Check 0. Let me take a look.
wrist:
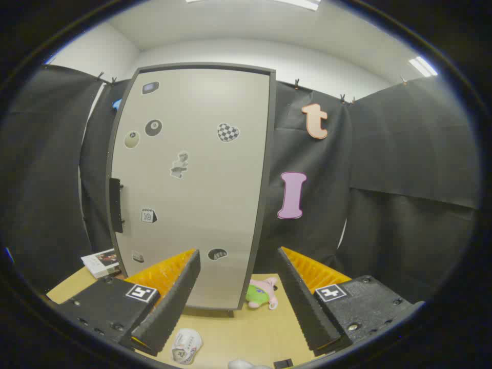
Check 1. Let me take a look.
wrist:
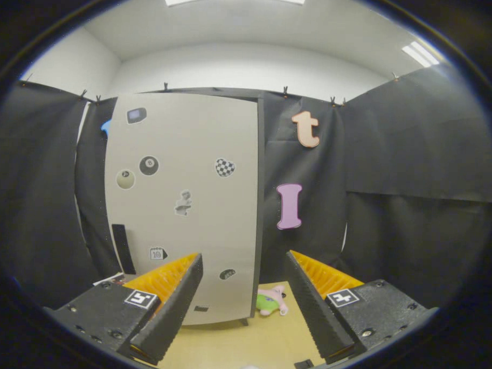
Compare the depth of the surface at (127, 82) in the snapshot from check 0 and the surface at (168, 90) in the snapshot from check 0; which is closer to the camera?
surface at (168, 90) in the snapshot from check 0
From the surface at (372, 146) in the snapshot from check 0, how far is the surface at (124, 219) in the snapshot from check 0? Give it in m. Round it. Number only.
0.93
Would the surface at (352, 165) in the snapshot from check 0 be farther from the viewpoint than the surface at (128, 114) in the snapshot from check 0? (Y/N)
Y
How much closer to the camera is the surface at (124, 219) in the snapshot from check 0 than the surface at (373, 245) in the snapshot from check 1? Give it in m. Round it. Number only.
0.52
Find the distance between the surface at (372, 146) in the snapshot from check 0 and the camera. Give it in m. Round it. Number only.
0.58
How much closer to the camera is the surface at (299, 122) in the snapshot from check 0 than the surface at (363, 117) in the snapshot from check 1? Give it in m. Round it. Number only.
0.18
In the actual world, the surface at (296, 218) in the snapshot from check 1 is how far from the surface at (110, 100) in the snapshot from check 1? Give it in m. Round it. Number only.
1.61
